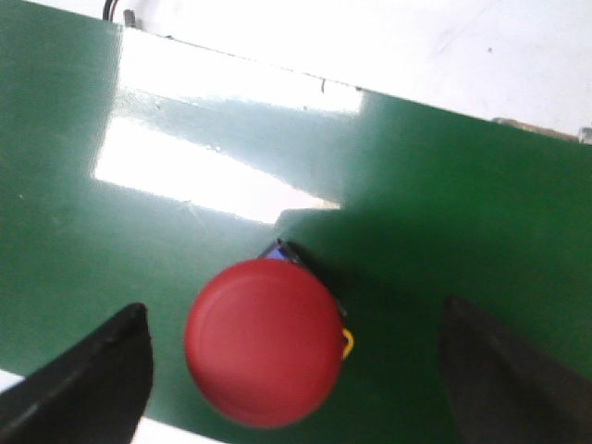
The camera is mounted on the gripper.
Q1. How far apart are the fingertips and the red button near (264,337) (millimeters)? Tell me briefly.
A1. The red button near (264,337) sits 24mm from the gripper's fingertips.

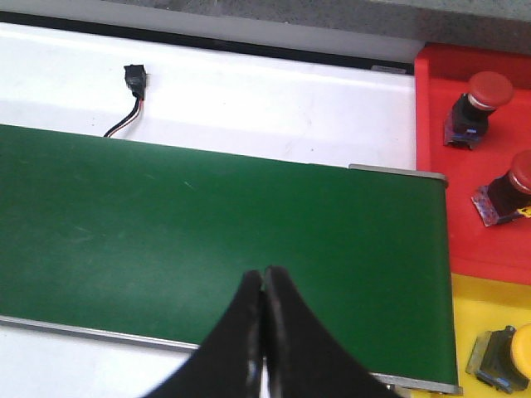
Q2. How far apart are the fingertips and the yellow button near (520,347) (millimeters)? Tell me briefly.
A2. The yellow button near (520,347) sits 228mm from the gripper's fingertips.

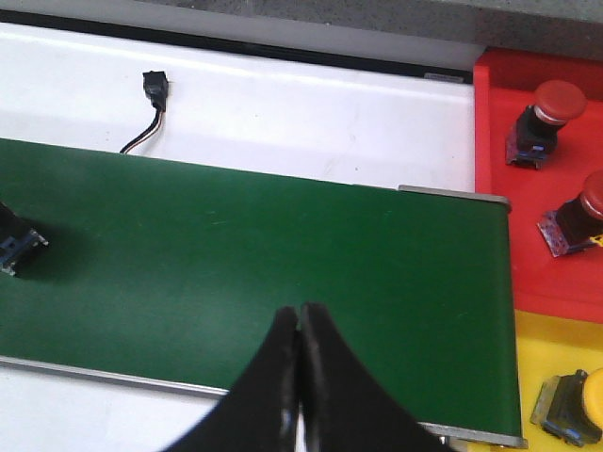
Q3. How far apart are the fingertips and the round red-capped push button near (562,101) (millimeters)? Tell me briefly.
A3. The round red-capped push button near (562,101) sits 329mm from the gripper's fingertips.

